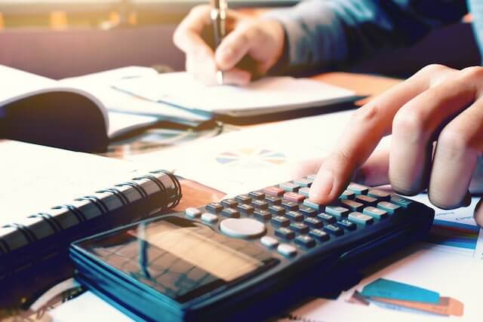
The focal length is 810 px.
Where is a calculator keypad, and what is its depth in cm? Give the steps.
Location: (299, 213)
Edge pixels: (188, 216), (410, 204)
Size in pixels = sqrt((410 - 188)^2 + (216 - 204)^2) = 222 px
Actual size: about 8.5 cm
Distance = focal length * actual size / size in pixels = 810 * 8.5 / 222 = 31.0 cm
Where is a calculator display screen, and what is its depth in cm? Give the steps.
Location: (179, 257)
Edge pixels: (81, 245), (277, 262)
Size in pixels = sqrt((277 - 81)^2 + (262 - 245)^2) = 197 px
Actual size: about 6.9 cm
Distance = focal length * actual size / size in pixels = 810 * 6.9 / 197 = 28.4 cm
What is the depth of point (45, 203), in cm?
30.6
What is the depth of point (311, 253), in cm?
28.4
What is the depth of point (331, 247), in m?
0.288
